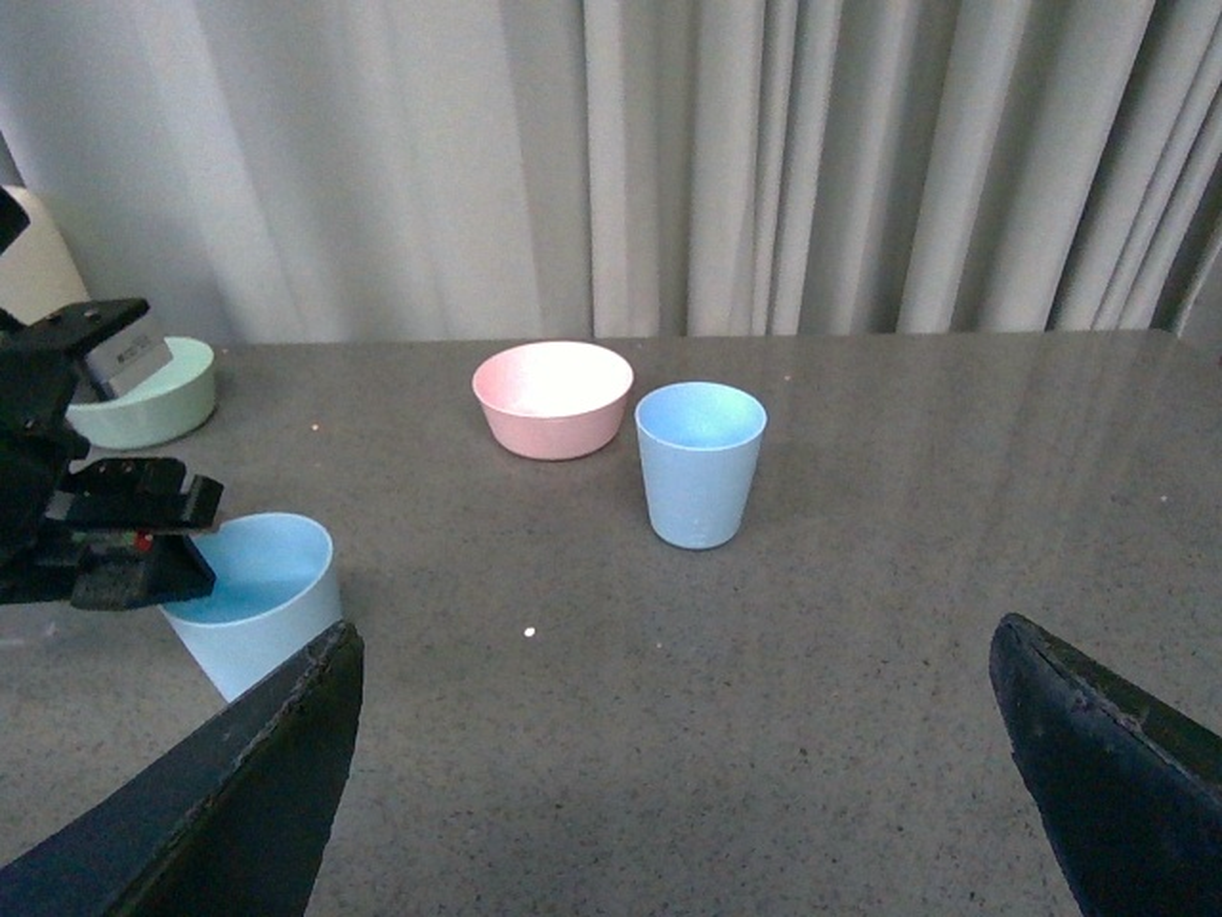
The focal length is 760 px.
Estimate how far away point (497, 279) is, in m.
0.718
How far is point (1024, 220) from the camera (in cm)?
68.7
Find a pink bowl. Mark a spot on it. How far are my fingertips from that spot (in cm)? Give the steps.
Where the fingertips would meet: at (671, 638), depth ≈ 10.0 cm
Pink bowl: at (554, 396), depth ≈ 63.0 cm
Ahead = object depth - fingertip depth = 63.0 - 10.0 = 53.0 cm
Right of the fingertips ≈ -5.5 cm
Down from the fingertips ≈ -8.1 cm
Distance = √(ahead² + right² + down²) = √(53.0² + (-5.5)² + (-8.1)²) = 53.9 cm
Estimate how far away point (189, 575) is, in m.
0.330
